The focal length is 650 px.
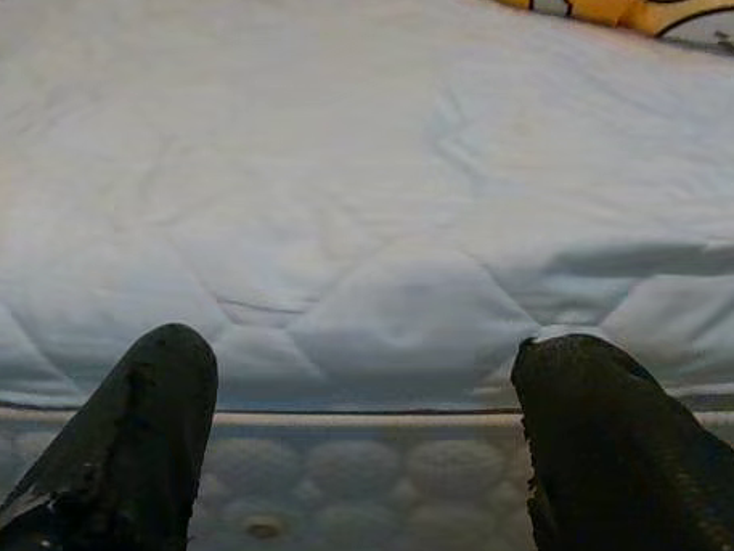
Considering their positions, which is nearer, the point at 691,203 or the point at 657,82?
the point at 691,203

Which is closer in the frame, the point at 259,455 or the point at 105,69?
the point at 259,455

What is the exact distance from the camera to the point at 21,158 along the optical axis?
49.7cm

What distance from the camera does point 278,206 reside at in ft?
1.436

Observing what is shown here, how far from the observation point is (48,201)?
44.9 cm

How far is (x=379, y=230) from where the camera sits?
1.357 ft

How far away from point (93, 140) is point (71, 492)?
515mm

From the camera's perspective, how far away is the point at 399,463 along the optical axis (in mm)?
414

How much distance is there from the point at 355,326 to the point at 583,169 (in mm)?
195

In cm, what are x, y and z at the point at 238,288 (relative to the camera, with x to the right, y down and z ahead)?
(-7.9, 0.8, 39.2)

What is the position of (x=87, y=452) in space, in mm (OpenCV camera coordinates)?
(-28, 18, 63)

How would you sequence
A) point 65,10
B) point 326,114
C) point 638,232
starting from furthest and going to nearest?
1. point 65,10
2. point 326,114
3. point 638,232

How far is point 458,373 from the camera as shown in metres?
0.386

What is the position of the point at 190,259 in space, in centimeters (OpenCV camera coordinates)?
(-11.2, -1.0, 40.5)

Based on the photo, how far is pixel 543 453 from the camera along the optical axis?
3.55 inches

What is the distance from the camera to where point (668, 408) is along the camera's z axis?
2.96 inches

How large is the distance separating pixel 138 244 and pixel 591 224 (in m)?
0.285

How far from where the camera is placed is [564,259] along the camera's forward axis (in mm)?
388

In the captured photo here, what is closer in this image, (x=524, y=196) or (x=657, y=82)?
(x=524, y=196)

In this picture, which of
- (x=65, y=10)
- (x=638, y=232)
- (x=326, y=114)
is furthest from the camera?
(x=65, y=10)

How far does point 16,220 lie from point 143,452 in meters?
0.430

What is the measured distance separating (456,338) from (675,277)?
0.129m

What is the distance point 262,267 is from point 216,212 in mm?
64
